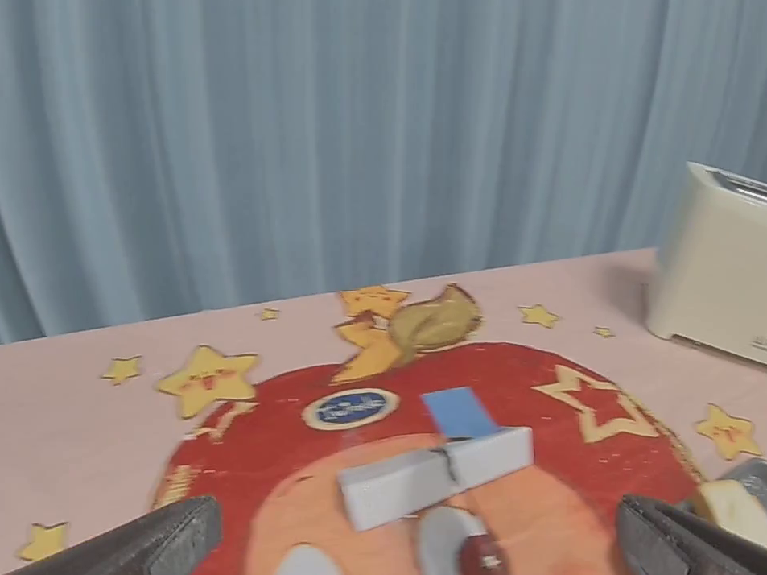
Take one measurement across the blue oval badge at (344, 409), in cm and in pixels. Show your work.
True size ≈ 7.0 cm
Endpoints: (304, 418), (398, 399)
Size in the image = √((398 − 304)² + (418 − 399)²) = 96 px
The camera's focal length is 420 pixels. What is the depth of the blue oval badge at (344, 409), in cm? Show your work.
Depth = focal length × true size ÷ size in the image = 420 × 7.0 ÷ 96 = 30.6 cm
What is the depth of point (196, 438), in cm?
26.0
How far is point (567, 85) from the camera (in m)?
0.949
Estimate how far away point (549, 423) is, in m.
0.290
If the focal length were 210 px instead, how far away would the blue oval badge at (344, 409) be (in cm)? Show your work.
Depth = focal length × true size ÷ size in the image = 210 × 7.0 ÷ 96 = 15.3 cm
